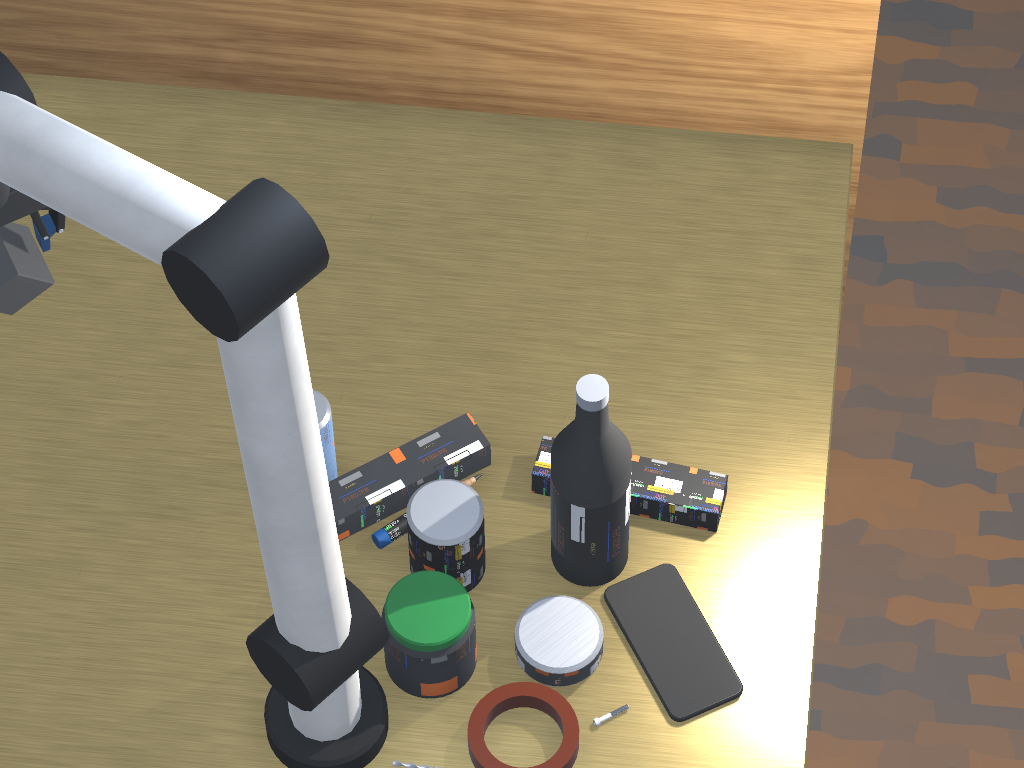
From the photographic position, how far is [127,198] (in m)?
2.80

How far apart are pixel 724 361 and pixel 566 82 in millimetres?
351

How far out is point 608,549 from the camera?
134.23 inches

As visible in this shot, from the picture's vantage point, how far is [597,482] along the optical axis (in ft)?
10.83

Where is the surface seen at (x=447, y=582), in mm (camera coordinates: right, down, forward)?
(-61, 187, 3345)

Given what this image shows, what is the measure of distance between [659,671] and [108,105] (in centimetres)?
89.4

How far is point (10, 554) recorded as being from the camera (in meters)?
3.49

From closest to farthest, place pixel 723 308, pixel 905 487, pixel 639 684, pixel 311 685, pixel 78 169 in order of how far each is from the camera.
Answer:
pixel 78 169, pixel 311 685, pixel 639 684, pixel 723 308, pixel 905 487

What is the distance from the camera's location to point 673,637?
342.2 cm

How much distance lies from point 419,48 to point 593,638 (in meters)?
0.69

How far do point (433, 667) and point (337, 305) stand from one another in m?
0.47

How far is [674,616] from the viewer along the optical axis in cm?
343.4

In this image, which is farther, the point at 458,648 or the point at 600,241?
the point at 600,241

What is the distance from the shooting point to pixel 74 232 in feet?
12.12

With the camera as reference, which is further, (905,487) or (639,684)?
(905,487)

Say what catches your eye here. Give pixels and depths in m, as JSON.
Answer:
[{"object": "can", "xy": [447, 531], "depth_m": 3.370}, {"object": "phone", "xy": [673, 642], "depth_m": 3.419}]

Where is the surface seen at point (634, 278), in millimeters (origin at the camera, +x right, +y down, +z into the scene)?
(126, -109, 3658)

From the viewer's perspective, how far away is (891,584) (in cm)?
418.7
